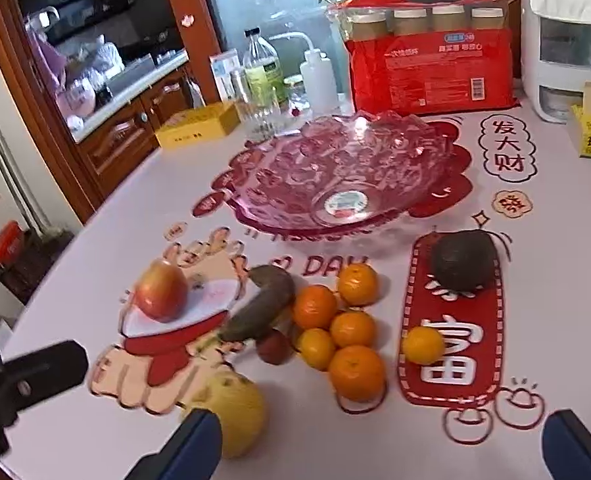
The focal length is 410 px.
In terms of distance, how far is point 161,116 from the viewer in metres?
1.895

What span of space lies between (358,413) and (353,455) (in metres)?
0.036

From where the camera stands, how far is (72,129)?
1384 mm

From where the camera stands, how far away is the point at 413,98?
648mm

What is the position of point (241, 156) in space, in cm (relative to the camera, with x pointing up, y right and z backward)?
(15.4, -10.3, -73.1)

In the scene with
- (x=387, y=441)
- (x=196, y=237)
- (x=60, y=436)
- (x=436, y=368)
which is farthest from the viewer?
(x=196, y=237)

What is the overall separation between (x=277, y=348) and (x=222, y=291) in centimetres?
13.6

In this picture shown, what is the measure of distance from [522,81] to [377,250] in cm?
49.0

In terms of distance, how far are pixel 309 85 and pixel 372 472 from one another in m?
0.697

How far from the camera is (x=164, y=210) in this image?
663mm

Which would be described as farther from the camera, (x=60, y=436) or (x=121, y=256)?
(x=121, y=256)

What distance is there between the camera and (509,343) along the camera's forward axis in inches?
11.96

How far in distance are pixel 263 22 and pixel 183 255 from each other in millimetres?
599

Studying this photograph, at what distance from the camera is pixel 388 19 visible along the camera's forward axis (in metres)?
0.594

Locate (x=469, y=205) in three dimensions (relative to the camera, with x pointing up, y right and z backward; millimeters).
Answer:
(46, 209, -455)

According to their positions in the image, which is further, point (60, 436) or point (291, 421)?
point (60, 436)

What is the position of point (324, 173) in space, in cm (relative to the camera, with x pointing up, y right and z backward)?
(9.7, 4.0, -58.1)

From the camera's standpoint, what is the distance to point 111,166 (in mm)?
1617

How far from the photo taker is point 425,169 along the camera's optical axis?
47.8cm

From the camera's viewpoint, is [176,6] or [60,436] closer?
[60,436]

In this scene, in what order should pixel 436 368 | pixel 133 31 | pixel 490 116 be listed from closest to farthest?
pixel 436 368 → pixel 490 116 → pixel 133 31

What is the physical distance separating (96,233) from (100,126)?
1.086 meters

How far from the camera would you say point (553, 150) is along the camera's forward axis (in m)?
0.506
